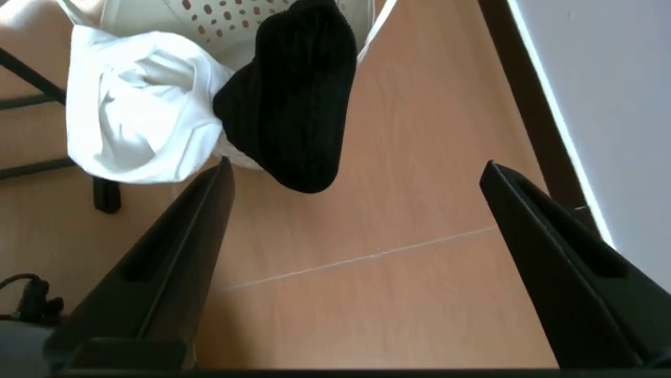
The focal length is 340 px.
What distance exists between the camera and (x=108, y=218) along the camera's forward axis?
0.709 meters

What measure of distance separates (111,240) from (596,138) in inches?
39.37

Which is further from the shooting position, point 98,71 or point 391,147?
point 391,147

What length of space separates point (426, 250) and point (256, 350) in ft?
1.310

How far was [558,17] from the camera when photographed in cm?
67.5

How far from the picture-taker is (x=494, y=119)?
2.637 ft

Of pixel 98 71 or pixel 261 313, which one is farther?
pixel 261 313

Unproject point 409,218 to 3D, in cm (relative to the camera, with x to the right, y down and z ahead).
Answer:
(16.3, 6.0, 73.7)

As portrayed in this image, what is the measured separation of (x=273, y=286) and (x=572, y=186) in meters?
0.668

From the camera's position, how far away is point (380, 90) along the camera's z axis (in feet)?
2.651

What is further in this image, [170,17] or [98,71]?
[170,17]

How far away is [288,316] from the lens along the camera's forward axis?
0.676m

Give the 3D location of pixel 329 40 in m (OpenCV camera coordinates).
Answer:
(-0.006, -0.175, 0.390)

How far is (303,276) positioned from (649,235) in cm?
63.9

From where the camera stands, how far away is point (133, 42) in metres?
0.436

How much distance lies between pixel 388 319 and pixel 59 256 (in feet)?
2.257

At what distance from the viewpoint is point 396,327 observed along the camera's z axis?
679 mm

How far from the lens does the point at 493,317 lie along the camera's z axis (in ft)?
2.274

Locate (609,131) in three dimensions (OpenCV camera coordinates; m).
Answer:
(0.515, -0.112, 0.625)

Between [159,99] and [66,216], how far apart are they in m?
0.484

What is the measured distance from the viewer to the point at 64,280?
0.675 meters
